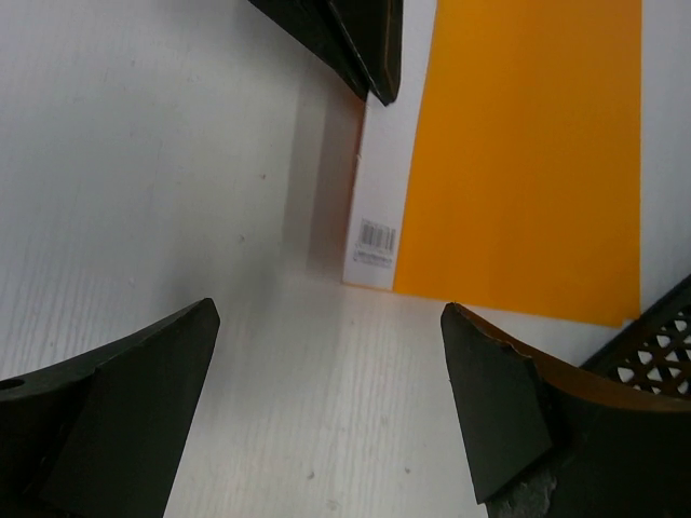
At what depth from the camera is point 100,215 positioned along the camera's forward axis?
7.35 inches

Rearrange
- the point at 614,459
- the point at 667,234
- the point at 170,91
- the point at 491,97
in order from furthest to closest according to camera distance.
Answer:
1. the point at 667,234
2. the point at 491,97
3. the point at 170,91
4. the point at 614,459

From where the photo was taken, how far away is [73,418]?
0.239 ft

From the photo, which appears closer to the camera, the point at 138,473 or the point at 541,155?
the point at 138,473

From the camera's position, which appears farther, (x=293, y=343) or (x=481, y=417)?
(x=293, y=343)

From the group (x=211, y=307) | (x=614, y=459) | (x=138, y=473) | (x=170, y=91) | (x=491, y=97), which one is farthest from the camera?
(x=491, y=97)

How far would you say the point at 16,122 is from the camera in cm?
17.8

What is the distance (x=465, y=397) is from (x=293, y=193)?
13.7 cm

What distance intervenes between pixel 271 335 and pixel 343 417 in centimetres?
5.8

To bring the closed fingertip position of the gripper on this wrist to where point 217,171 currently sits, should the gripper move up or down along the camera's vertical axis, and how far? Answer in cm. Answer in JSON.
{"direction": "up", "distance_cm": 6.3}

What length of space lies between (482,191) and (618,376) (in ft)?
0.470

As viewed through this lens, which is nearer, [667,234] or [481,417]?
[481,417]

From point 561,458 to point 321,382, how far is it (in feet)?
0.520

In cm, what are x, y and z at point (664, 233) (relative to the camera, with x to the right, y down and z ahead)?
(24.6, -2.5, 32.2)

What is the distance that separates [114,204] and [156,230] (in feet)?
0.067

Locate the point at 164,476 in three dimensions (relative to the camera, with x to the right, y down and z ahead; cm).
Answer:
(-4.7, 5.5, 11.0)

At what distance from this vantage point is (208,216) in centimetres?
20.3

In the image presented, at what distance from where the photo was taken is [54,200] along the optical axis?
0.593 ft

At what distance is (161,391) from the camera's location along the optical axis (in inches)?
4.20

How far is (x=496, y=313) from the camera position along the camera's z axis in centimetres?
25.9

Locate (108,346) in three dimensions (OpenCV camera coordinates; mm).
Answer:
(-57, 19, 100)

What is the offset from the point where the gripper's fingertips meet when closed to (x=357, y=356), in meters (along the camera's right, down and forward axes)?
(0.013, 0.032, 0.076)

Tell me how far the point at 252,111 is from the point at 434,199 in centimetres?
10.9

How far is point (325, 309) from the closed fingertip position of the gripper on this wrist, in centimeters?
7.2

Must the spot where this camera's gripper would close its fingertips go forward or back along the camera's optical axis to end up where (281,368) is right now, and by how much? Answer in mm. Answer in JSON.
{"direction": "forward", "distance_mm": 61}

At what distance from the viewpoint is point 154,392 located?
0.339 ft

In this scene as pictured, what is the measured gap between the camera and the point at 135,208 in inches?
7.55
